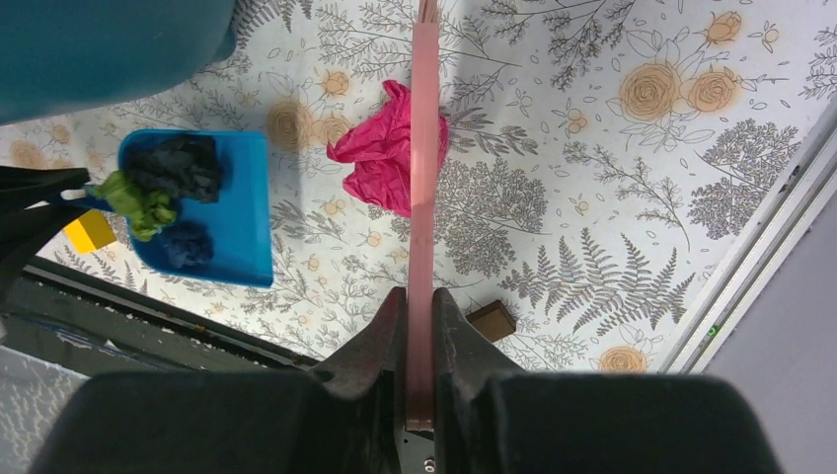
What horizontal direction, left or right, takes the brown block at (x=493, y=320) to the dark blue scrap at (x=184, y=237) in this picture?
left
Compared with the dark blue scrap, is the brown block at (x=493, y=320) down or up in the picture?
down
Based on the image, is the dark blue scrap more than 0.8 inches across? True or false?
true
